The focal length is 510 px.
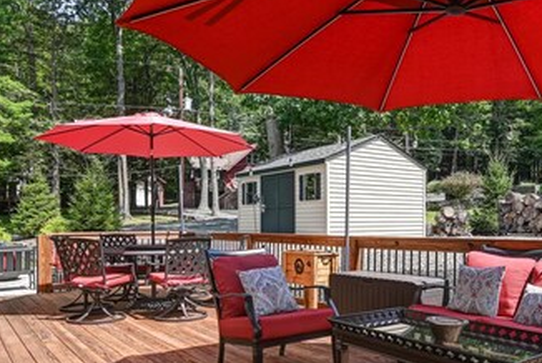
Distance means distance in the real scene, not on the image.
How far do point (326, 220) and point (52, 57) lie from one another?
602 inches

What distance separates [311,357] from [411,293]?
109cm

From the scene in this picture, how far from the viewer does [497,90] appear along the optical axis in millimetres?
3741

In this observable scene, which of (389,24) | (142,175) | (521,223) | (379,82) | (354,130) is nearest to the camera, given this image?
(389,24)

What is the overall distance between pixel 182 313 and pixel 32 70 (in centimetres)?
2021

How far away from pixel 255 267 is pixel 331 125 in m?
18.2

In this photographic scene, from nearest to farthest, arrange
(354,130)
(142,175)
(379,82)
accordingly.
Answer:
1. (379,82)
2. (354,130)
3. (142,175)

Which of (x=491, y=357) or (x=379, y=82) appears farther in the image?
(x=379, y=82)

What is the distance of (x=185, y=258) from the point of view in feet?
20.8

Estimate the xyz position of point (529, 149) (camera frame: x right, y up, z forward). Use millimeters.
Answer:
(15437, 1921, 29130)

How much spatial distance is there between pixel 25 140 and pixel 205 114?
8.17 meters

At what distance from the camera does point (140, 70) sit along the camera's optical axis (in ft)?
84.0

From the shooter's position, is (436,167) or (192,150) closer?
(192,150)

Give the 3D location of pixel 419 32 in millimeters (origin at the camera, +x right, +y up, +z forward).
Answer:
(966, 947, 3275)

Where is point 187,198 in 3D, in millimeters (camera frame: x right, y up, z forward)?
(-5178, -1209, 33290)

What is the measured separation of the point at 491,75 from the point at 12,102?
59.8 feet

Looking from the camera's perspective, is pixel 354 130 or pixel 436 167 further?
pixel 436 167

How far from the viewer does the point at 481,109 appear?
89.5ft

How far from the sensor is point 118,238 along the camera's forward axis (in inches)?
334

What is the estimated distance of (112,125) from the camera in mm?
6169

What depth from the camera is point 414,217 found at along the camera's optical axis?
1566 cm

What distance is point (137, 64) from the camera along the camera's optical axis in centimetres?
2509

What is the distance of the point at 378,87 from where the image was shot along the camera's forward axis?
151 inches
